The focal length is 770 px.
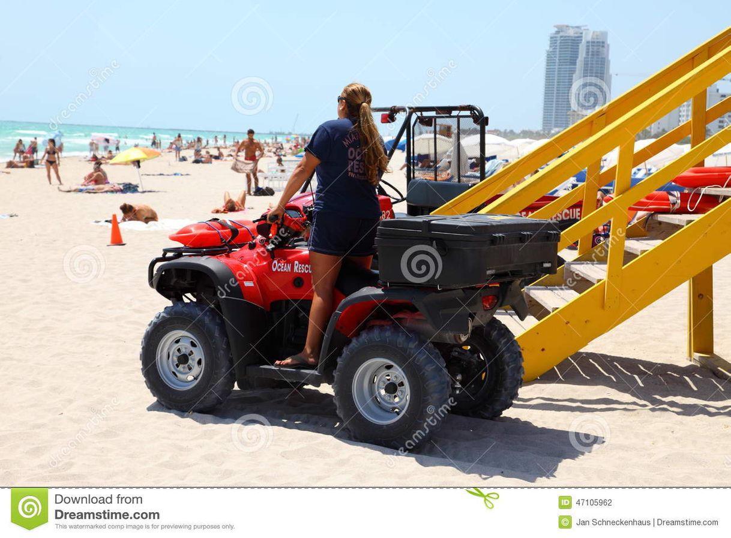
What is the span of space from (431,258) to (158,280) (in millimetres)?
2086

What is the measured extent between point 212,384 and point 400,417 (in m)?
1.39

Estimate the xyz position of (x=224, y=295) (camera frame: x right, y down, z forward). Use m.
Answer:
(-0.91, 0.17, 5.00)

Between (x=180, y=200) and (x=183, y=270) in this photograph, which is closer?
(x=183, y=270)

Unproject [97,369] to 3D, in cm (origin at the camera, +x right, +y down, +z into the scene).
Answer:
(-217, 81, 625)

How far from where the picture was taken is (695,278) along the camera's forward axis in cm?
688

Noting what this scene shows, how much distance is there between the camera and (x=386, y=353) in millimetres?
4363

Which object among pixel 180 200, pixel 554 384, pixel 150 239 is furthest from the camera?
pixel 180 200

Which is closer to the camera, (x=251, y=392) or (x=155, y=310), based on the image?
(x=251, y=392)

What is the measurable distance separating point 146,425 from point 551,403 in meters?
2.91

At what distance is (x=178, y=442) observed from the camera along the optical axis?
4.59 m

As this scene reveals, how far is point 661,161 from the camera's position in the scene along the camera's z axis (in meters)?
22.2

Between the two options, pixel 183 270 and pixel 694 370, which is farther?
pixel 694 370

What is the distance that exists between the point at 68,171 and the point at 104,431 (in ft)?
111

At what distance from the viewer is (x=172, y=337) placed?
525 centimetres

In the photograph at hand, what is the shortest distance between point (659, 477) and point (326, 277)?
7.17 feet

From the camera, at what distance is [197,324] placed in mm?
5102

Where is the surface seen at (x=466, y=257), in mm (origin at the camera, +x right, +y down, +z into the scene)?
(532, -60, 4055)

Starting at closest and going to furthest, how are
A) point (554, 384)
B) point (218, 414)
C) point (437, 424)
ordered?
point (437, 424), point (218, 414), point (554, 384)

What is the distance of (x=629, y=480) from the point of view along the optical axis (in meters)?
4.11

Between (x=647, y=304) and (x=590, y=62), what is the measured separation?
54.4 meters

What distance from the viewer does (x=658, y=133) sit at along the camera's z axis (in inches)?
2371

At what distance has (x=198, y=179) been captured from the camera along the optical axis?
3189 centimetres
